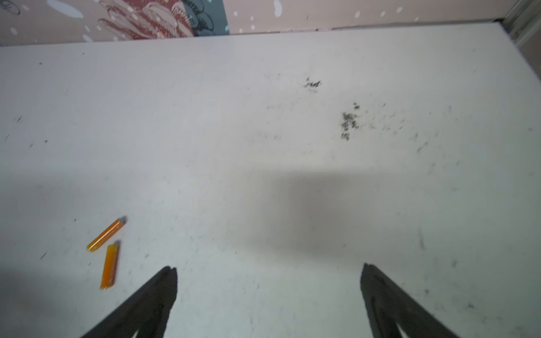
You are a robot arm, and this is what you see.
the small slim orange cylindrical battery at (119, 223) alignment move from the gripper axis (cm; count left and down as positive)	+19, +8
